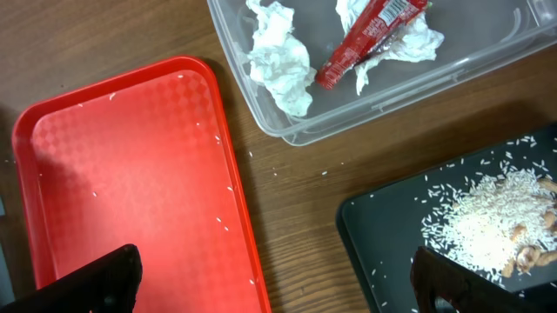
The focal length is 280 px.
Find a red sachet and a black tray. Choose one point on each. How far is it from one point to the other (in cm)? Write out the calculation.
Red sachet: pixel (365, 35), depth ≈ 29.5 cm
Black tray: pixel (392, 235), depth ≈ 31.1 cm
Gap across the image ≈ 21.7 cm
Depth gap = 31.1 - 29.5 = 1.6 cm
Distance = sqrt(gap across the image^2 + depth gap^2) = sqrt(21.7^2 + 1.6^2) = 21.8 cm
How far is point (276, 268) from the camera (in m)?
0.33
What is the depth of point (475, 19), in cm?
30.8
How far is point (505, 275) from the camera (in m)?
0.29
